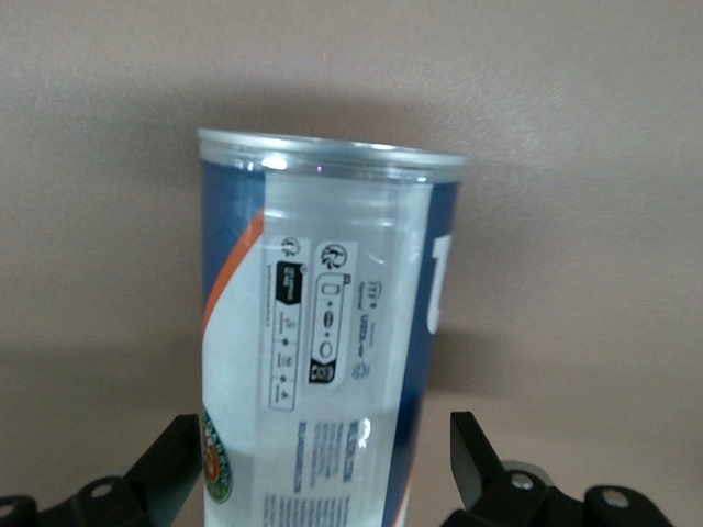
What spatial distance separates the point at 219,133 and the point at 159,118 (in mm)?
68

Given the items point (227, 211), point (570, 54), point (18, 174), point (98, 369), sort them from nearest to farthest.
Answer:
point (227, 211), point (570, 54), point (18, 174), point (98, 369)

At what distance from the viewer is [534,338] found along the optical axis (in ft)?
0.57

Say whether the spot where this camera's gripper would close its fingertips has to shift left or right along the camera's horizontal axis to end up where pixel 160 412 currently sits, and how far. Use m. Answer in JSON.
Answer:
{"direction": "left", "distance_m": 0.078}

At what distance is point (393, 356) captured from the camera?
0.12 m

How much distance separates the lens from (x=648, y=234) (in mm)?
160

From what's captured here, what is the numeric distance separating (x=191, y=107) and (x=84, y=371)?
12.7 cm

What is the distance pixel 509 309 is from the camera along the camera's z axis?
0.562ft

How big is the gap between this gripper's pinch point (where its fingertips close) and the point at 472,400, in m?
0.07

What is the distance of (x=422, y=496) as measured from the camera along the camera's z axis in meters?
0.20

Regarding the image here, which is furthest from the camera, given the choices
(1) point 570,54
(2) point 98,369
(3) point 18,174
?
(2) point 98,369

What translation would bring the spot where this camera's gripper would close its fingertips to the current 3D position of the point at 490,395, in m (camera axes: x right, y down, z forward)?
(0.070, -0.003, 0.019)

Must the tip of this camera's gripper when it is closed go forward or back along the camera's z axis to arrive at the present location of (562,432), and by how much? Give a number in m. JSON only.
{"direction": "forward", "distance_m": 0.023}

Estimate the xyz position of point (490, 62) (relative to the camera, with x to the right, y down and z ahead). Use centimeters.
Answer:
(4.7, -7.0, 14.5)

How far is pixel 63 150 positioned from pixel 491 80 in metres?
0.16

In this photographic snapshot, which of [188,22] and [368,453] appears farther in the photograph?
[188,22]

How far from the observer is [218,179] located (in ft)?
0.34

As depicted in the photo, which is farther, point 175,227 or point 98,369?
point 98,369

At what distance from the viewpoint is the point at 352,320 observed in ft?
0.35

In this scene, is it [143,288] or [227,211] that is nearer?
[227,211]

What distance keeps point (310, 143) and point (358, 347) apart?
5.2 cm

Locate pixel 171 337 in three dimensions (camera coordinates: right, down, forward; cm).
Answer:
(-7.8, 3.1, 18.2)

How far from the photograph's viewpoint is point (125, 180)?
0.16m

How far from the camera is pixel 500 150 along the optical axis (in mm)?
154

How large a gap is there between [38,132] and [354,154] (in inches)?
5.36

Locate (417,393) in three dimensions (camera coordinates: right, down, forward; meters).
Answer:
(0.020, 0.040, 0.131)

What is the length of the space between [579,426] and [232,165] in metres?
0.18
